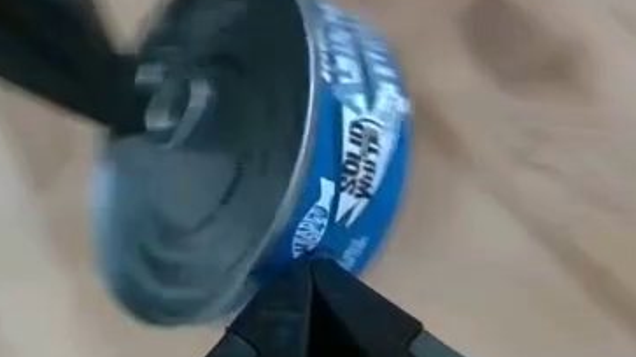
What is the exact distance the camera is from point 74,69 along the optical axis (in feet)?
0.429

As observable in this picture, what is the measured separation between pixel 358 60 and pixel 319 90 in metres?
0.015

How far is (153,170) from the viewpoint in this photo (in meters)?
0.128

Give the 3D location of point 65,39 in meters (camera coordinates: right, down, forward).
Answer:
(-0.060, -0.033, 0.129)

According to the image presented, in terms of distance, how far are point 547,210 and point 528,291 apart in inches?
0.75

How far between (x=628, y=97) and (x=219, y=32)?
3.57 inches

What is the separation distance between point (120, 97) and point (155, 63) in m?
0.012

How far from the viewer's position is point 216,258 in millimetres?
112

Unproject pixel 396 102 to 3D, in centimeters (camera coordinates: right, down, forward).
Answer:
(1.6, -1.6, 12.1)

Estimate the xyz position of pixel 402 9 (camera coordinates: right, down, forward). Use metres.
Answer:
(0.022, -0.045, 0.155)

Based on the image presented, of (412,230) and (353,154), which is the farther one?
(412,230)

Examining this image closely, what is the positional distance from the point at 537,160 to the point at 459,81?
0.027 meters

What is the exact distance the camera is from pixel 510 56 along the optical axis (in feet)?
0.468

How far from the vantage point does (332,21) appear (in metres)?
0.118

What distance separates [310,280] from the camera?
3.68 inches

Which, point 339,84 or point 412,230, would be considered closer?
point 339,84

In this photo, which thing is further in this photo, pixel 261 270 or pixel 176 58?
pixel 176 58

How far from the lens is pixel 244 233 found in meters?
0.110

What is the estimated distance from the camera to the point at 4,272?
215mm

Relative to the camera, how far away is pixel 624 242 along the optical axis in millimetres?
130

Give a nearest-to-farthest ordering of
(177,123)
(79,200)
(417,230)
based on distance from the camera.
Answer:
(177,123), (417,230), (79,200)

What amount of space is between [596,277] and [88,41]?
129 mm

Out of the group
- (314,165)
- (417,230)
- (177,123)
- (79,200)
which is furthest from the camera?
(79,200)
